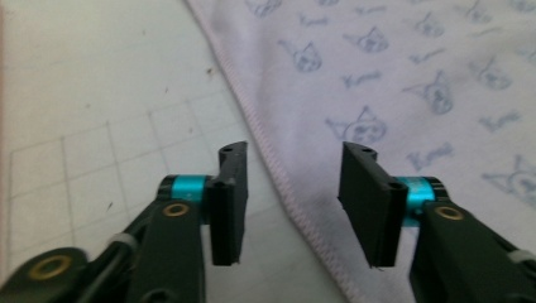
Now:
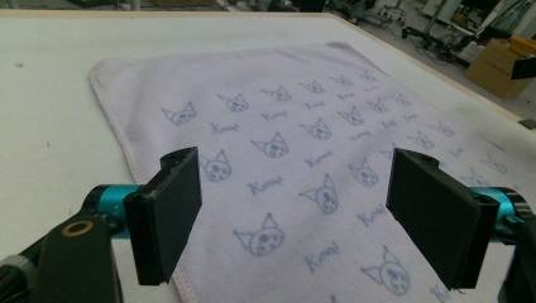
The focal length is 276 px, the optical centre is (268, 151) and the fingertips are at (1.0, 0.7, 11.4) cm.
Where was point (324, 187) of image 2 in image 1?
[435, 84]
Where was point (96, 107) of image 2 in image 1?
[181, 2]
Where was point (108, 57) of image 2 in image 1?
out of view
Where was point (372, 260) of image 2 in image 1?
[498, 168]
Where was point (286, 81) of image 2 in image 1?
out of view
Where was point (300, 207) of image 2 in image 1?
[404, 103]
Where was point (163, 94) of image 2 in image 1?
out of view
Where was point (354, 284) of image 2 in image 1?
[473, 189]
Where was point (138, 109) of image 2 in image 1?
[221, 1]
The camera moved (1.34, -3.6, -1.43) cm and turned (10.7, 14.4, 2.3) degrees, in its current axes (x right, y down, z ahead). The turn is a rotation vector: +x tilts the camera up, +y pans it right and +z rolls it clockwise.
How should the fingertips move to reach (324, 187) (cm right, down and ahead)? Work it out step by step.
Same point in image 1: (435, 84)
Lens distortion: small
Corrected for the turn = (435, 84) rotated by (-10.7, -14.4, -2.3) degrees = (347, 137)
Parallax in y = 137 − 187 = -50 px
Pixels from centre = 137 − 151 = -14 px
Depth = (focal length × move down − pixels from centre × move ahead) / parallax = (276 × (-3.6) − (-14) × (-1.43)) / (-50) = (-993.6 − 20.02) / (-50) = -1013.62 / (-50) = 20.3 cm
Right of the camera = (x − centre x) × depth / focal length = (324 − 268) × 20.3 / 276 = 4.1 cm
Down from the camera = (y − centre y) × depth / focal length = (187 − 151) × 20.3 / 276 = 2.6 cm
From the fingertips = (right, down, depth) − fingertips = (4.1, 2.6, 20.3) − (1.0, 0.7, 11.4) = (3.1, 1.9, 8.9) cm
If I closed now, would that point be between the fingertips? no
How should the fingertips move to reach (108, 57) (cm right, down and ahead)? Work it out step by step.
Same point in image 1: out of view, so can't triangulate
Depth by eye ≈ 25.9 cm
Right of the camera ≈ -15.2 cm
Down from the camera ≈ -9.0 cm
From the fingertips = (right, down, depth) − fingertips = (-15.2, -9.0, 25.9) − (1.0, 0.7, 11.4) = (-16.2, -9.7, 14.5) cm
If I closed now, would that point be between the fingertips? no
